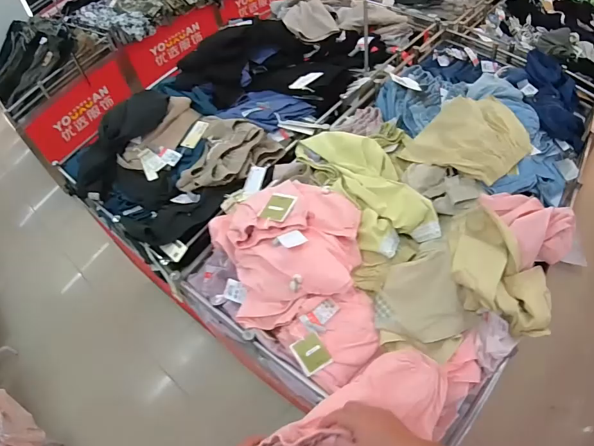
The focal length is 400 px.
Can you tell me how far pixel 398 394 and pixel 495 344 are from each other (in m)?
0.23

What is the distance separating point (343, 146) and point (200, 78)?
25.58 inches

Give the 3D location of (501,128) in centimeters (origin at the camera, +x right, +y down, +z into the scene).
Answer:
(51.6, -25.4, 89.5)

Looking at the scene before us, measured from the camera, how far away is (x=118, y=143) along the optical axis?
1.11 meters

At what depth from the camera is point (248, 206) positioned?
86.6cm

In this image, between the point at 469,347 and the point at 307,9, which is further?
the point at 307,9

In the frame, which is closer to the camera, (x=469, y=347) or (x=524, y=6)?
(x=469, y=347)

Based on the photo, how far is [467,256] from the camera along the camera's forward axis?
30.74 inches

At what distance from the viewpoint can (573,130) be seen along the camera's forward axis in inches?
42.09

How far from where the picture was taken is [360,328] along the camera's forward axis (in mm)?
804

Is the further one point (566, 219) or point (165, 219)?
point (165, 219)

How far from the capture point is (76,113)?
2.03 m

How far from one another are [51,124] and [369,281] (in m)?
2.08

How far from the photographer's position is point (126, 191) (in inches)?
42.69

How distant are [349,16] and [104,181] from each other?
115.2 centimetres

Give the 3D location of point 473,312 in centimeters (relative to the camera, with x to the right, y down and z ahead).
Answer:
(38.5, 18.6, 78.0)

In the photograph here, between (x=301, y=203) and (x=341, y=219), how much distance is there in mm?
98

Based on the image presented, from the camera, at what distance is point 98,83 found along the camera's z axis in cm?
206.5

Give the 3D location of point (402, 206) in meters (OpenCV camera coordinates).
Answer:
(0.250, -0.041, 0.921)

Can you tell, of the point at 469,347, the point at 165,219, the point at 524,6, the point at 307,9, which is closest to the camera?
the point at 469,347

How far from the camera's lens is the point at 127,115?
110.8 centimetres

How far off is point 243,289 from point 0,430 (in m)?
1.15

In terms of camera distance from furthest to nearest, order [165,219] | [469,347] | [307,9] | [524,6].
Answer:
[524,6] → [307,9] → [165,219] → [469,347]
